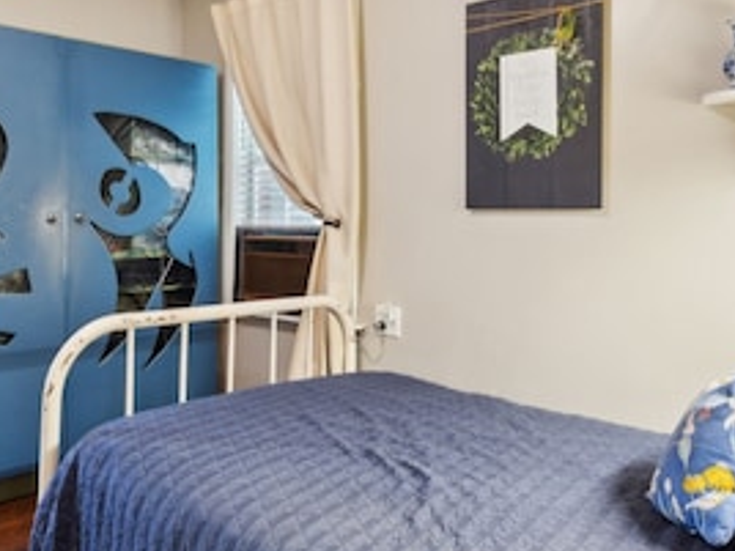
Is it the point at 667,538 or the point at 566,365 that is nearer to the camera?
the point at 667,538

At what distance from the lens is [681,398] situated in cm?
200

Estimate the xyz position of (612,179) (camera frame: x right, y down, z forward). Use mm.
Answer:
(711, -290, 2089)

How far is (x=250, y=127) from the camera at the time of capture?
299cm

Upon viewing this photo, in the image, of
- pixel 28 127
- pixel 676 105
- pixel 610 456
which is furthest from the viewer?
pixel 28 127

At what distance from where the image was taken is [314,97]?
109 inches

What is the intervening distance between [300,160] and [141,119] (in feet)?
2.41

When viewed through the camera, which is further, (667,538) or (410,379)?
(410,379)

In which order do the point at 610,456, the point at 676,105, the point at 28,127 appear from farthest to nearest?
the point at 28,127
the point at 676,105
the point at 610,456

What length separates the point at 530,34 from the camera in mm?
2217

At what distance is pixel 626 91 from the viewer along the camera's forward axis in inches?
80.4

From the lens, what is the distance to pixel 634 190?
2.05 m

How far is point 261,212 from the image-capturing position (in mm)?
3229

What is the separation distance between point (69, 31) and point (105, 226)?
38.8 inches

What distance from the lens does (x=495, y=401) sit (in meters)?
2.05

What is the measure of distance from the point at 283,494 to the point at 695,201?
135cm

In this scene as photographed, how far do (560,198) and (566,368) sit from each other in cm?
52

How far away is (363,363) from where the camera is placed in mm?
2793

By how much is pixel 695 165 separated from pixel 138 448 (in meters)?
1.60

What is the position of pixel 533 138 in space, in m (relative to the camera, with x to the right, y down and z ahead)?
(0.52, -0.44, 2.24)

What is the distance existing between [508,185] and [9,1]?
89.6 inches

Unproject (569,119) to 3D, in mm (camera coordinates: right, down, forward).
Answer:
(608, -486, 2154)
